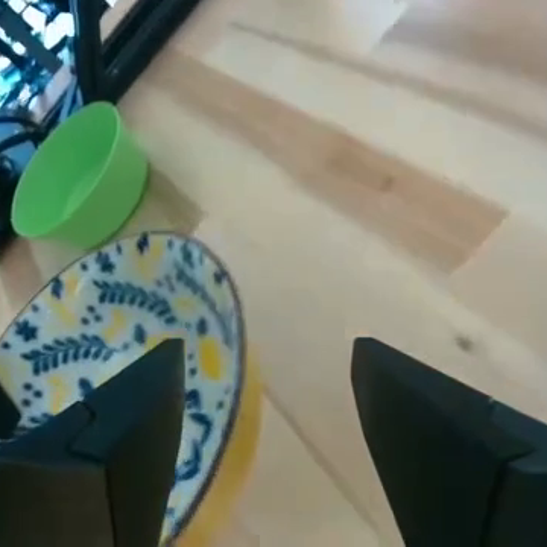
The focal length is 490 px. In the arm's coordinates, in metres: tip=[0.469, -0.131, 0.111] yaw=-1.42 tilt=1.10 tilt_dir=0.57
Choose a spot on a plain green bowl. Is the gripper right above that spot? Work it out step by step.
Plain green bowl: pixel (79, 172)
Going straight down, the gripper lands at: (447, 462)
Gap right in the picture: about -0.227 m
Gap up in the picture: about 0.267 m
Picture right, in the arm's axes = (cos(yaw), sin(yaw)) = (cos(-1.42), sin(-1.42)) = (0.150, -0.989)
Picture up, in the arm's axes = (-sin(yaw), cos(yaw)) = (0.989, 0.150)
Move = gap right * picture right + gap up * picture up = -0.227 * (0.150, -0.989) + 0.267 * (0.989, 0.150) = (0.230, 0.265) m
New position = tip + move = (0.469, -0.131) + (0.230, 0.265) = (0.699, 0.134) m
Distance to move = sqrt(0.230^2 + 0.265^2) = 0.351 m
Lined up (within 0.02 m)? 0.351 >= 0.02, so no
